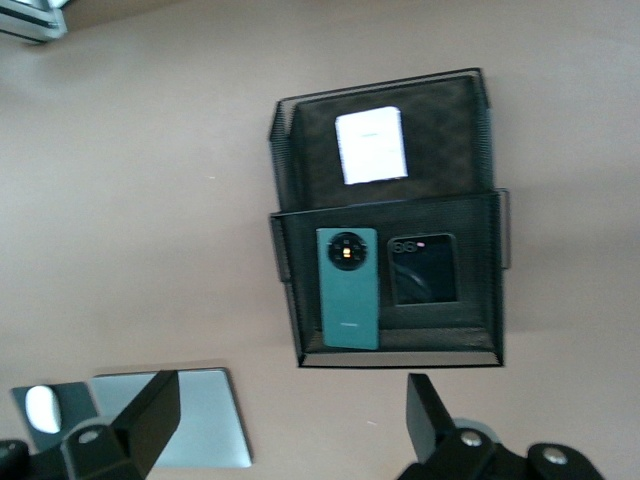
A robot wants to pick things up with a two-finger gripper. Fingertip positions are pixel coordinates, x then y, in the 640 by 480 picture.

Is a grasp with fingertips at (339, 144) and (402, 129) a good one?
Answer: Yes

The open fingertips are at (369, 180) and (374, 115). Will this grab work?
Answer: No

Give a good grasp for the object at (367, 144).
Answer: [[340, 151], [404, 141]]

